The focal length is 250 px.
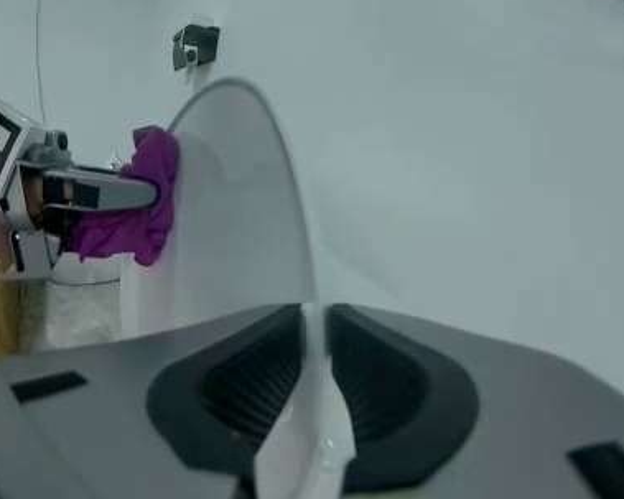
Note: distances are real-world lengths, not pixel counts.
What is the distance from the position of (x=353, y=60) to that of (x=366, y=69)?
0.04 meters

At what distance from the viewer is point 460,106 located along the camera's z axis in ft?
0.86

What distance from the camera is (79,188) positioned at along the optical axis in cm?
15.9

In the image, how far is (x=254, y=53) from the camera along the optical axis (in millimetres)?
489

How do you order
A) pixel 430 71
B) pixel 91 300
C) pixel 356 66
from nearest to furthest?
pixel 430 71
pixel 356 66
pixel 91 300

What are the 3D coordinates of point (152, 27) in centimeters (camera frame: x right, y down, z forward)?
(-99.9, -127.5, 94.9)

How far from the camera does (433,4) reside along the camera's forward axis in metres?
0.22

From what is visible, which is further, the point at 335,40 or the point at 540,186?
the point at 335,40

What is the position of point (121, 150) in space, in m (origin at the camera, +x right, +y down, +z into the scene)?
(-1.271, -0.581, 1.303)

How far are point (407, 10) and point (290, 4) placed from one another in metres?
0.30

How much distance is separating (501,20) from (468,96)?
0.12 metres

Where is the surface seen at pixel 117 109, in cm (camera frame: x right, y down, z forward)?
(-126.4, -81.8, 116.9)

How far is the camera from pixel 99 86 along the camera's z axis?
1028 millimetres

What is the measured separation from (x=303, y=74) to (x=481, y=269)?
46.6cm

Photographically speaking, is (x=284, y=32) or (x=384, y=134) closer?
(x=384, y=134)

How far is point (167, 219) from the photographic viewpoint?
0.761 feet

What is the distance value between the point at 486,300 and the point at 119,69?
2009 millimetres

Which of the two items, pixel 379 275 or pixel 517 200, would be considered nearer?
pixel 517 200

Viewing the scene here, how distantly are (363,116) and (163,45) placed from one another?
1.24 metres

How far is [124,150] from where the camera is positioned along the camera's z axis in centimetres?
131.7

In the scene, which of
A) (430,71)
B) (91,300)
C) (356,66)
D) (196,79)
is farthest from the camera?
(91,300)

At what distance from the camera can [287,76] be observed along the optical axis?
0.44m

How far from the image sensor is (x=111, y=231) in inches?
8.17
